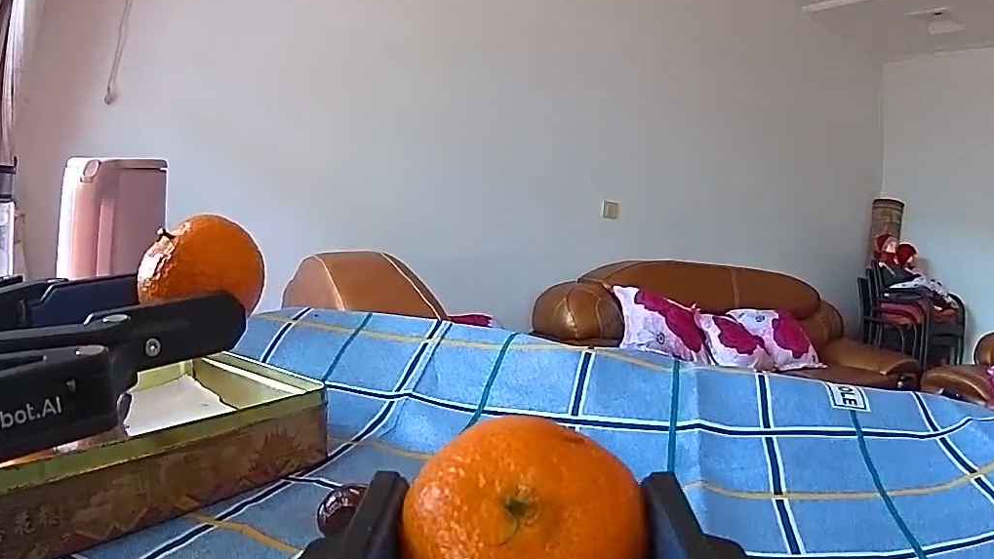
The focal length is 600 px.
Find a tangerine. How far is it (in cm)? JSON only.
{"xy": [521, 525], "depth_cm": 9.4}
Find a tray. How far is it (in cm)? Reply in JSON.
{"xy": [27, 512], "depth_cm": 20.1}
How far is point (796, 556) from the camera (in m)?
0.293
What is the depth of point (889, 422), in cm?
42.3
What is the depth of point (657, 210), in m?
3.227
